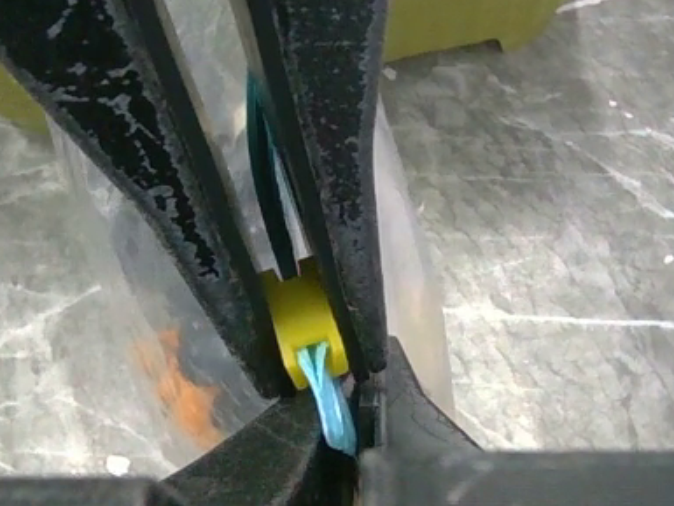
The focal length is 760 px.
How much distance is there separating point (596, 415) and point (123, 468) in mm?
212

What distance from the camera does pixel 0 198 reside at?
414mm

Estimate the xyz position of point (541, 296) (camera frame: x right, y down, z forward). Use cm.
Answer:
(9.8, 2.1, 35.7)

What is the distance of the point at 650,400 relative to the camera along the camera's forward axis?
0.330m

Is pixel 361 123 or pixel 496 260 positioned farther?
pixel 496 260

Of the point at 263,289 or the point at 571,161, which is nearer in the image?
the point at 263,289

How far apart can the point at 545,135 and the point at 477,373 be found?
0.136 metres

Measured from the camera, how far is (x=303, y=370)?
11.1 centimetres

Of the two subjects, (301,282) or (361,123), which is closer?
(361,123)

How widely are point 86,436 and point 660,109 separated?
33.1 cm

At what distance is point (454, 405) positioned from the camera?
33.8cm

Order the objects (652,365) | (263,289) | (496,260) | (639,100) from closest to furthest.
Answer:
1. (263,289)
2. (652,365)
3. (496,260)
4. (639,100)

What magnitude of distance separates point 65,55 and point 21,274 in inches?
13.74

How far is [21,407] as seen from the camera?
0.362 meters

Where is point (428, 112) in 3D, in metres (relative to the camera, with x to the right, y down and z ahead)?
(0.050, -0.075, 0.408)

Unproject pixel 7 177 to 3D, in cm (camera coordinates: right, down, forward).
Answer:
(-17.5, -4.0, 41.9)

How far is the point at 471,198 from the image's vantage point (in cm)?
38.4

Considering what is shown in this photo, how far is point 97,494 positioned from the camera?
35 millimetres

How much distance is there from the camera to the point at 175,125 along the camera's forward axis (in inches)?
3.14

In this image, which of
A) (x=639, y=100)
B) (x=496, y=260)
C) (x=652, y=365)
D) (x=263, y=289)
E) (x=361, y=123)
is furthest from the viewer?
(x=639, y=100)

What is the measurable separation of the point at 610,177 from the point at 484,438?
0.150 meters

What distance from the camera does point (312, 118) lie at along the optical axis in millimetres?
81

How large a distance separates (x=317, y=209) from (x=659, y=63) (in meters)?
0.378
